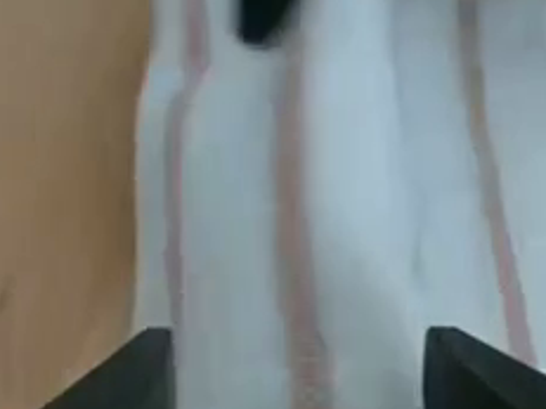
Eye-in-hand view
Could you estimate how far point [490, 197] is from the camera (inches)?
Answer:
9.0 in
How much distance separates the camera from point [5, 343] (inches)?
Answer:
7.1 in
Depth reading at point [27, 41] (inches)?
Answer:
9.2 in
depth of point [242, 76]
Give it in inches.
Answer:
6.9 in
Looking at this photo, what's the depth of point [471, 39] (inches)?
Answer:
10.3 in
